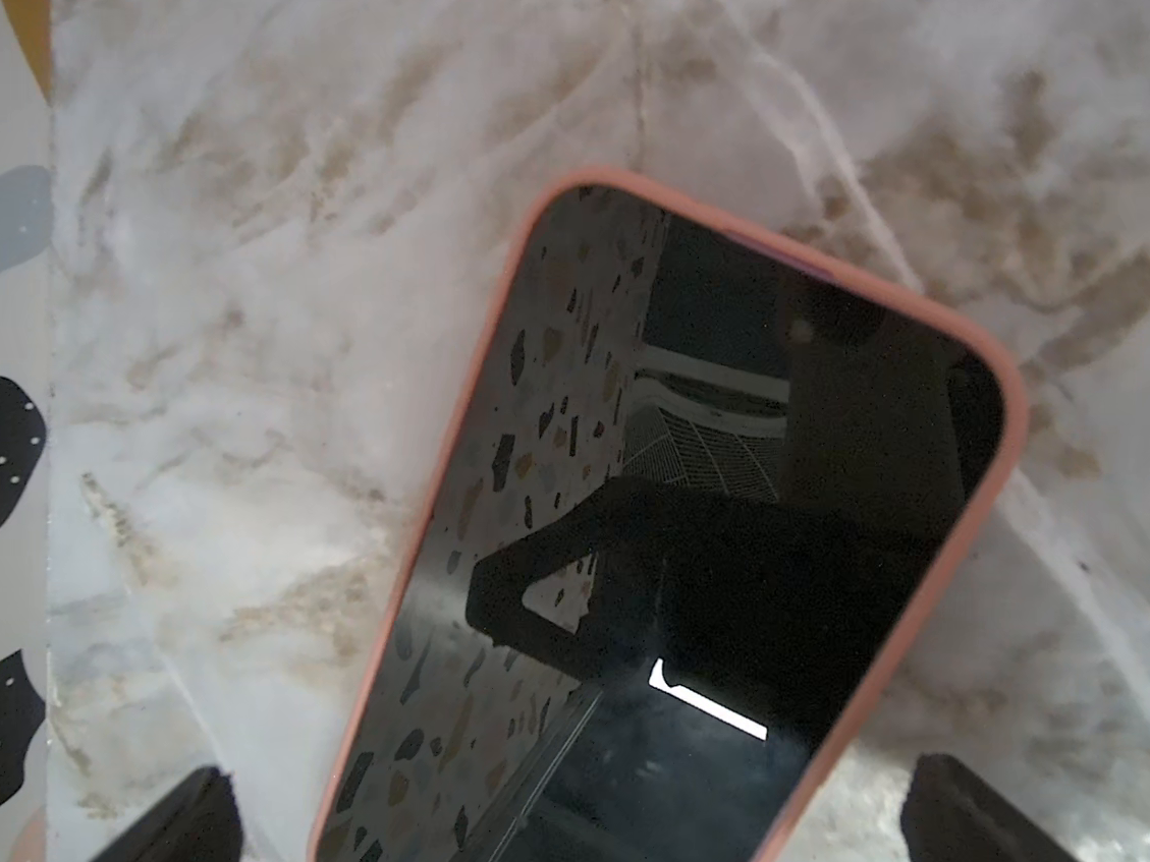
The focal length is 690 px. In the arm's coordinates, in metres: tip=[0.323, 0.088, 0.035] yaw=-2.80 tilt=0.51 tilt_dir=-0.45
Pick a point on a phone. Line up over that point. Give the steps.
Phone: pixel (661, 566)
Where the gripper would land: (606, 735)
Offset right in the image ≈ 0.009 m
Offset up in the image ≈ 0.028 m
Image right, in the arm's axes = (cos(yaw), sin(yaw)) = (cos(-2.80), sin(-2.80)) = (-0.942, -0.335)
Image up, in the arm's axes = (-sin(yaw), cos(yaw)) = (0.335, -0.942)
Move = offset right × image right + offset up × image up = 0.009 × (-0.942, -0.335) + 0.028 × (0.335, -0.942) = (0.001, -0.029) m
New position = tip + move = (0.323, 0.088) + (0.001, -0.029) = (0.324, 0.059) m
Distance to move = √(0.001² + (-0.029)²) = 0.029 m
Lined up already (within 0.02 m)? 0.029 ≥ 0.02, so no
